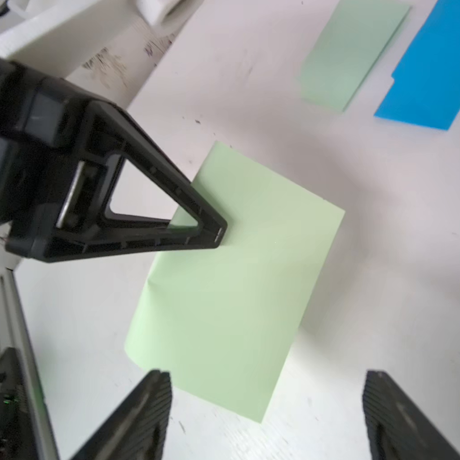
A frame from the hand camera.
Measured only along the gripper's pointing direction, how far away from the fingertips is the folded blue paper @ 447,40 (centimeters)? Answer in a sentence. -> The folded blue paper @ 447,40 lies ahead of the gripper tips, along the gripper axis, by 19.0 cm.
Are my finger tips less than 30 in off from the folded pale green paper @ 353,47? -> Yes.
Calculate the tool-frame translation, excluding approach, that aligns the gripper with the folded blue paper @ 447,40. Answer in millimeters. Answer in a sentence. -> To line the gripper up with the folded blue paper @ 447,40 in its own frame, it should move 135 mm right and 96 mm up.
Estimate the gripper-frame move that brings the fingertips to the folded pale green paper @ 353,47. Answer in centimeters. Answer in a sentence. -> The fingertips will meet the folded pale green paper @ 353,47 after a gripper-frame move of 8.9 cm right, 9.3 cm up and 27.2 cm forward.
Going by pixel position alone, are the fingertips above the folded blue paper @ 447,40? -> No.
